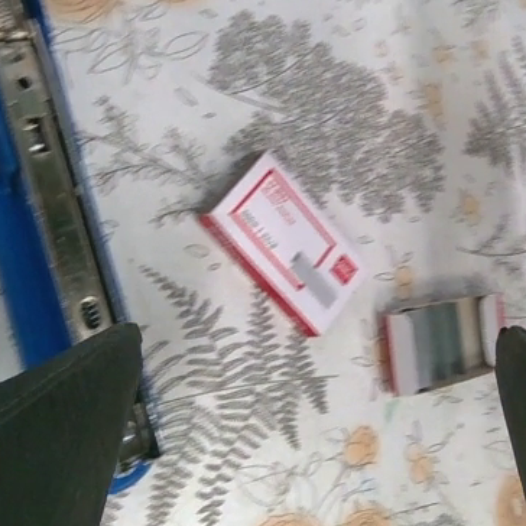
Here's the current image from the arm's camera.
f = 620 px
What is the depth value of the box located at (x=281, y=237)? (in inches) about 9.6 inches
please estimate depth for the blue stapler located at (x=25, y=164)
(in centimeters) about 17.8 centimeters
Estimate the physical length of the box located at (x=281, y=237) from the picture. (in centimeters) about 6.7 centimeters
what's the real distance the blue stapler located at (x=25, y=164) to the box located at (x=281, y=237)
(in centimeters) about 9.7 centimeters
